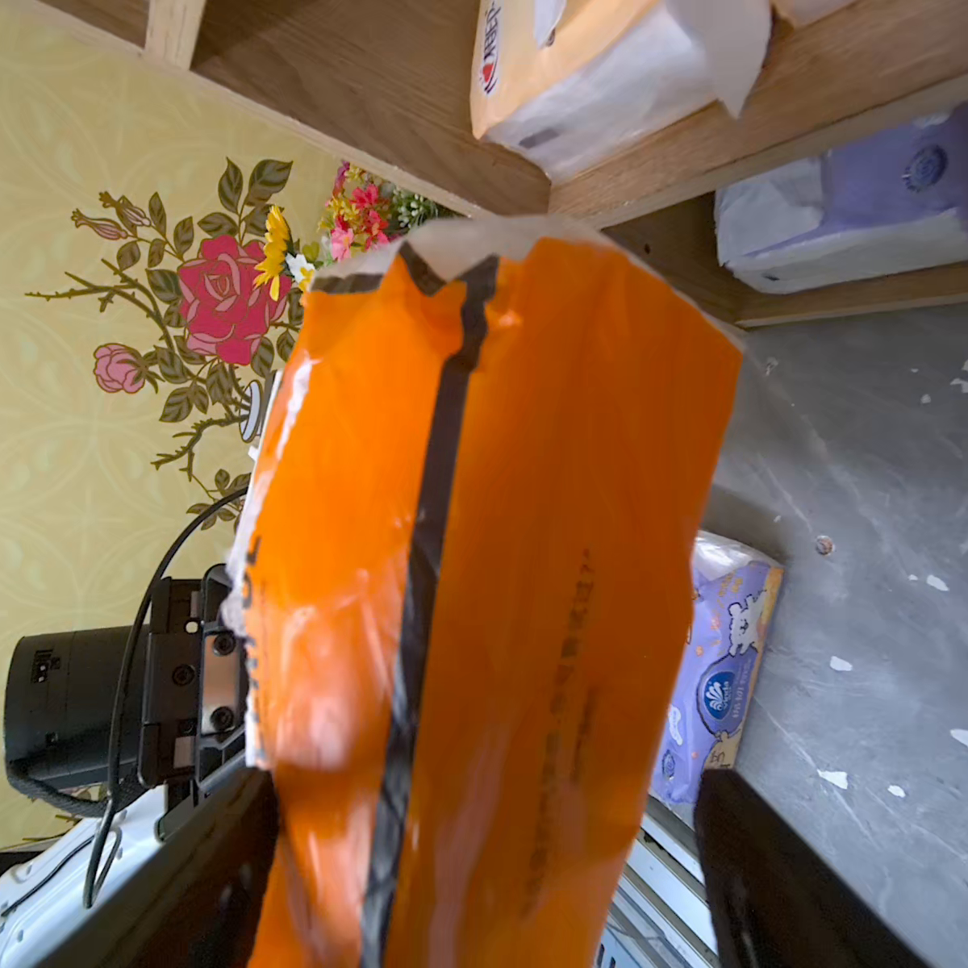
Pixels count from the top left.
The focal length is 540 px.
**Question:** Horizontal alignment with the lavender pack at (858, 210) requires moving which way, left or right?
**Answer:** right

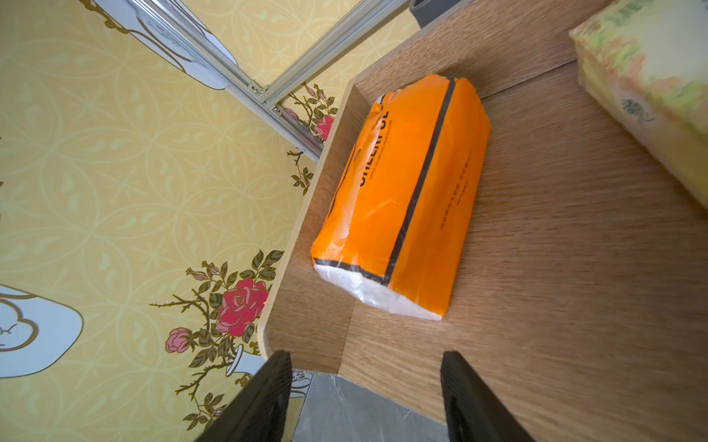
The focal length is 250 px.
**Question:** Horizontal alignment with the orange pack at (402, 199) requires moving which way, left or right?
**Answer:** right

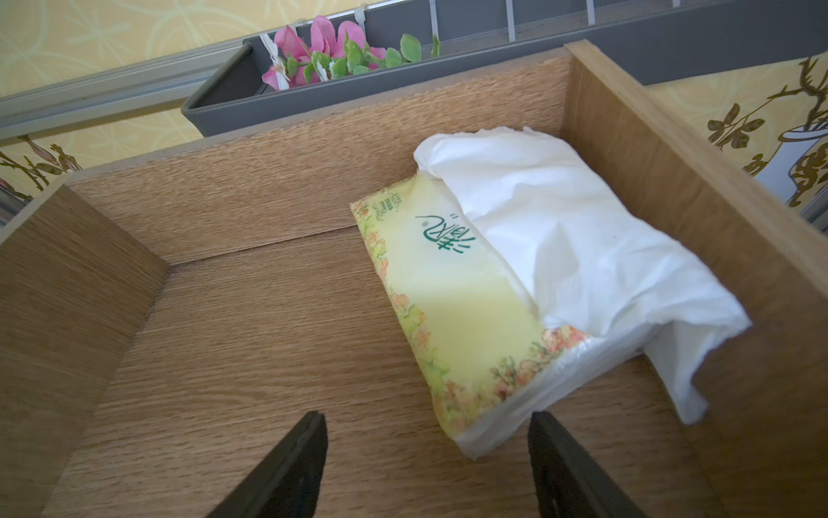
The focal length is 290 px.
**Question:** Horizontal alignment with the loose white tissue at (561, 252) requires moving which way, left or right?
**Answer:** right

